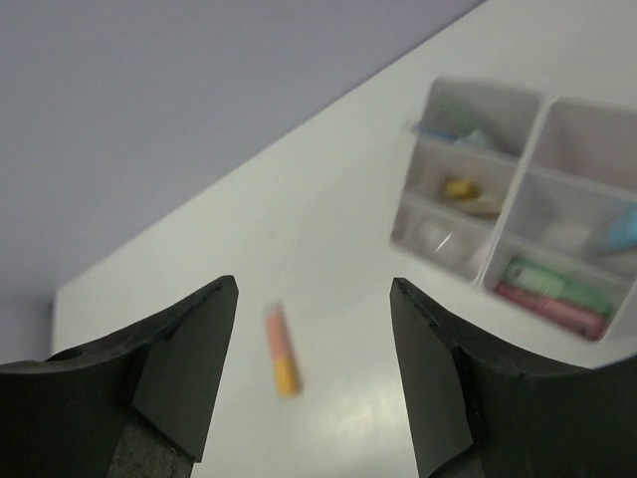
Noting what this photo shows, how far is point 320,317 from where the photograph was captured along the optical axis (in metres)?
0.473

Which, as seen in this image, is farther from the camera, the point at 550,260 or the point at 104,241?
the point at 104,241

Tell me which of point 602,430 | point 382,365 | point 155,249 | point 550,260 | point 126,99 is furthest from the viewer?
point 155,249

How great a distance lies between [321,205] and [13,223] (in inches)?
18.67

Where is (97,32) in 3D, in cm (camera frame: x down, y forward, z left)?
(-20.2, 38.3, 22.8)

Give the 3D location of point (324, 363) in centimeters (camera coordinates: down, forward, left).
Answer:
(14.8, 45.4, 0.3)

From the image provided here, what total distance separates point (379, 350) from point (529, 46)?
0.375 metres

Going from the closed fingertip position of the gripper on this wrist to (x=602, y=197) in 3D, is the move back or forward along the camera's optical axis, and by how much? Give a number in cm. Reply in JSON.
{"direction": "forward", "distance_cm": 11.2}

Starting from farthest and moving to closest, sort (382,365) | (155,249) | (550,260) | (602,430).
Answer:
(155,249)
(382,365)
(550,260)
(602,430)

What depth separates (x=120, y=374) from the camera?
68mm

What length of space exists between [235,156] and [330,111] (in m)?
0.164

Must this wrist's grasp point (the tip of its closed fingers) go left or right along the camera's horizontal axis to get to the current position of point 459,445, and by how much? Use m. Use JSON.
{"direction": "right", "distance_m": 0.030}

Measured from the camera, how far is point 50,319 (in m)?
0.845

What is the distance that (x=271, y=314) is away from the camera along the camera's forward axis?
511 millimetres

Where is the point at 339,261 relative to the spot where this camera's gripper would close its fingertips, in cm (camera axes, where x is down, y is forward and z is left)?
(1.2, 33.1, -2.1)

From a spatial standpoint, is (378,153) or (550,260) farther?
(378,153)

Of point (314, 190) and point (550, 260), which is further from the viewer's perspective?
point (314, 190)

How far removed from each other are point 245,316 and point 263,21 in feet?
1.191

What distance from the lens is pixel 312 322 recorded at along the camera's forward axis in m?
0.477

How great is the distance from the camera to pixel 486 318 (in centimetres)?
38.0

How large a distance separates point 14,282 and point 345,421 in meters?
0.683

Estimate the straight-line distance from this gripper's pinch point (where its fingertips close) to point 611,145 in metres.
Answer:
0.256

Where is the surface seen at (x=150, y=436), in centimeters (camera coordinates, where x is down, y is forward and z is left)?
(4.1, 7.9, 3.6)

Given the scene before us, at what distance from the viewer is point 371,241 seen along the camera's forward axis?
0.466m

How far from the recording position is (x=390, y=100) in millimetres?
506

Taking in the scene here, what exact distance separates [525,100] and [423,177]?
12.4cm

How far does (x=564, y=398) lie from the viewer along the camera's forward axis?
4.5cm
